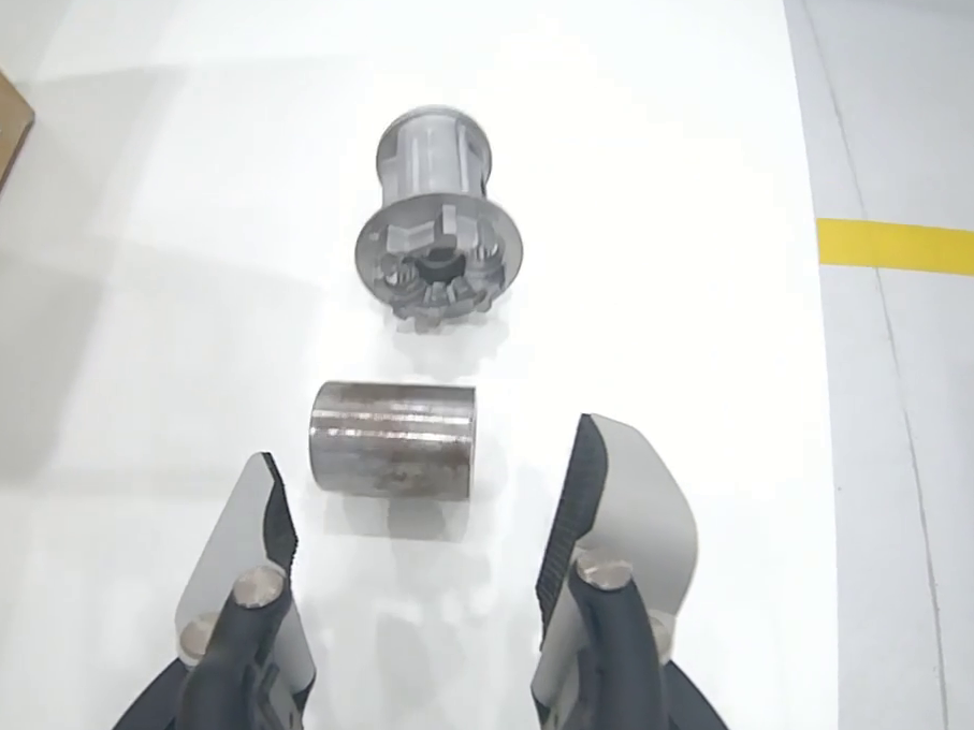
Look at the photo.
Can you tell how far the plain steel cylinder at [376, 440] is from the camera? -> 156 mm or so.
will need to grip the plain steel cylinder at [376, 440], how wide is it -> Approximately 49 mm.
